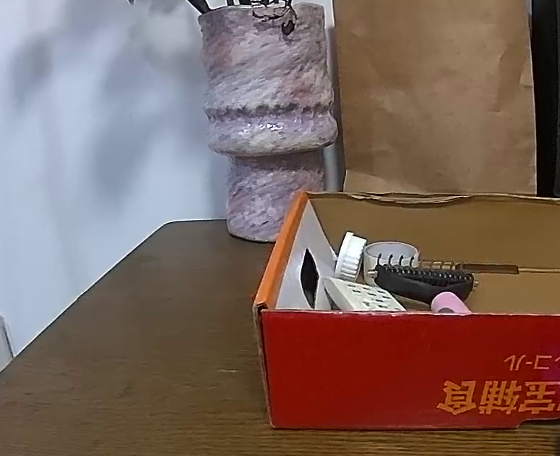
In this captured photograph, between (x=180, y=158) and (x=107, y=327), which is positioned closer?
(x=107, y=327)

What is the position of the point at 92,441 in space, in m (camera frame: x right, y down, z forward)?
(-0.103, 0.112, 0.263)

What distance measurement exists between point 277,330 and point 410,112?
360mm

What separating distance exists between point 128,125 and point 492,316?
0.553m

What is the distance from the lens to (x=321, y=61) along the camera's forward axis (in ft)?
1.699

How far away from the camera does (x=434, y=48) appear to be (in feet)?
1.687

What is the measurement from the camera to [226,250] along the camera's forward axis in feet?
1.775

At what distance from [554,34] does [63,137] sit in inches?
23.75

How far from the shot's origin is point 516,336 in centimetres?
22.9

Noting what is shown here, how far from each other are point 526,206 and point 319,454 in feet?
0.980

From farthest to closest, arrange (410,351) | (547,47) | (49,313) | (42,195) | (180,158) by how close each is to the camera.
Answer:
(49,313), (42,195), (180,158), (547,47), (410,351)

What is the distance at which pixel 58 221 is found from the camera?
730mm

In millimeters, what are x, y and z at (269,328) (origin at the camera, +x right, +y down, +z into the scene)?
(-5, 46, 244)

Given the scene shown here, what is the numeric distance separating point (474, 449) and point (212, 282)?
0.922ft

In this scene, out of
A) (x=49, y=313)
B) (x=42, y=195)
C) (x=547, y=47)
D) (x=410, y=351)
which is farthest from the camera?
(x=49, y=313)

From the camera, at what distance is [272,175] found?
53.4 centimetres

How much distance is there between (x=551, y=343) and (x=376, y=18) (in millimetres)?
410

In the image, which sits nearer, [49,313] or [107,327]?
[107,327]

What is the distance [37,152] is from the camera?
0.702 metres

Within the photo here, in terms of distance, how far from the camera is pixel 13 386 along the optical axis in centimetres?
31.9

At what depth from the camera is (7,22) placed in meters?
0.650

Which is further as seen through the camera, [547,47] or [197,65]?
[197,65]

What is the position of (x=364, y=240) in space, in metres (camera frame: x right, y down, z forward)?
(0.067, 0.009, 0.428)
